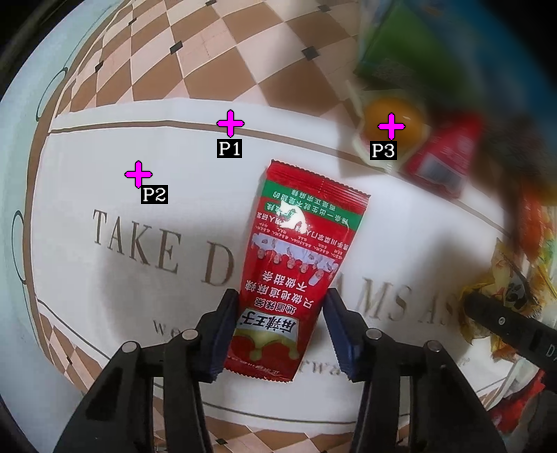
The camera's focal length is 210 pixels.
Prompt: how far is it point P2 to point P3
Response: 16.2 cm

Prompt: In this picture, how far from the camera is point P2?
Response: 11.6 cm

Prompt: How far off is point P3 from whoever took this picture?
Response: 10.2 cm

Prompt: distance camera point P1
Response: 11.4 cm

